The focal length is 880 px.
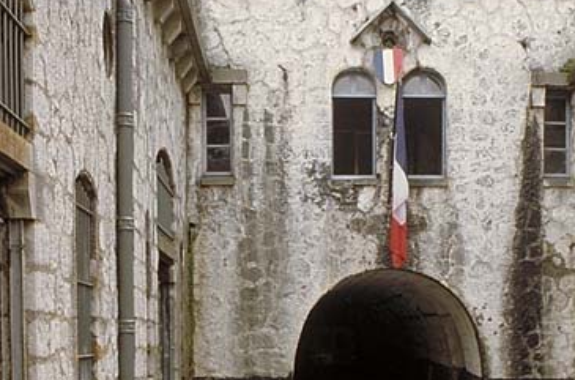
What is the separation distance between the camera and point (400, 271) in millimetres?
12833

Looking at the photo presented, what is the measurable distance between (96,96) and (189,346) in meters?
6.14

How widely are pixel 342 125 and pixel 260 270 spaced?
243 cm

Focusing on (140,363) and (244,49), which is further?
(244,49)

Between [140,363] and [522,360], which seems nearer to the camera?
[140,363]

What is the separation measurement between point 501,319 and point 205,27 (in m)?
6.01

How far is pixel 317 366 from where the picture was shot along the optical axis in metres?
22.9

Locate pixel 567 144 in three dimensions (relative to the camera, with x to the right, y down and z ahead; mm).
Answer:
(4178, -681, 12991)

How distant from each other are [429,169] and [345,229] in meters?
1.53

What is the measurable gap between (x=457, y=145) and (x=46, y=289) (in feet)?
27.0

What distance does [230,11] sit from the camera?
12693 millimetres

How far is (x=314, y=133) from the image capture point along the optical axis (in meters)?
12.7

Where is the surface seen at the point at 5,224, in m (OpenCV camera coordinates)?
(-1.72, 0.21, 5.40)

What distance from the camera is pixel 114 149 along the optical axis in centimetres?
773

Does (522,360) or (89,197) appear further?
(522,360)

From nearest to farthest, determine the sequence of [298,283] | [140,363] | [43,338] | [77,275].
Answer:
[43,338] < [77,275] < [140,363] < [298,283]

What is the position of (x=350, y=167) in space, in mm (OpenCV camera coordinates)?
(926, -324, 12856)

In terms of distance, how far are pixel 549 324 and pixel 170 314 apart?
5.54m

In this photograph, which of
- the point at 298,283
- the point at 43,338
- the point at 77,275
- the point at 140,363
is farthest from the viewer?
the point at 298,283

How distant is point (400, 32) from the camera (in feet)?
41.8

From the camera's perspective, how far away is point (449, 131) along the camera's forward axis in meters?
12.7

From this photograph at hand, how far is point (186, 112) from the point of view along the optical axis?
496 inches

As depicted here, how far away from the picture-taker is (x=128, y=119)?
25.8ft
